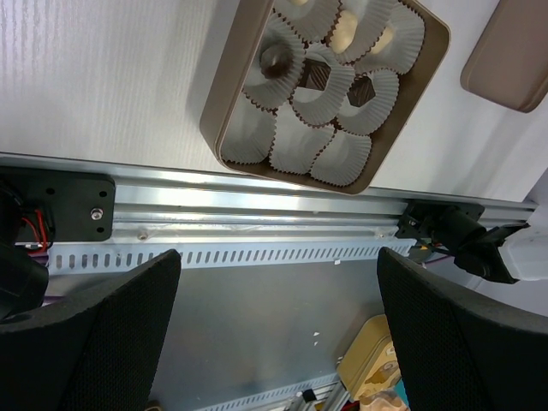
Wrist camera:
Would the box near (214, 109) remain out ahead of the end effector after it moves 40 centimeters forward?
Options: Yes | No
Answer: No
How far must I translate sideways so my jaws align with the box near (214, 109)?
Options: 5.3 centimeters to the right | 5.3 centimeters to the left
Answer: 5.3 centimeters to the left
